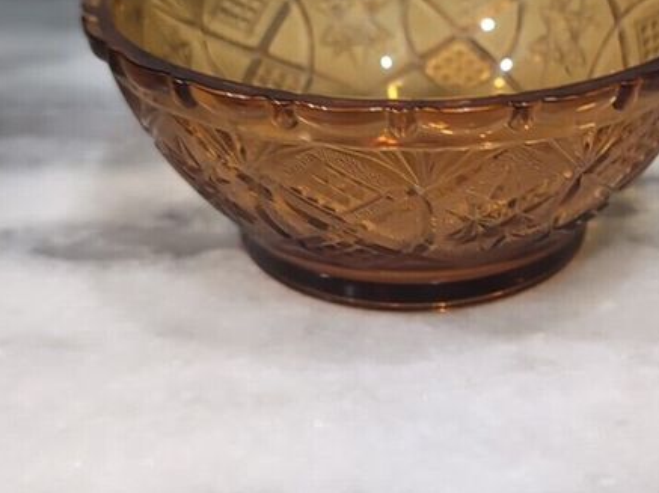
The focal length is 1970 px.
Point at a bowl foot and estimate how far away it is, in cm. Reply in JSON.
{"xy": [424, 284], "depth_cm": 39.7}
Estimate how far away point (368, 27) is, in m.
0.470
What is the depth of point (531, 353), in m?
0.387
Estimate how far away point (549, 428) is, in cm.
36.6
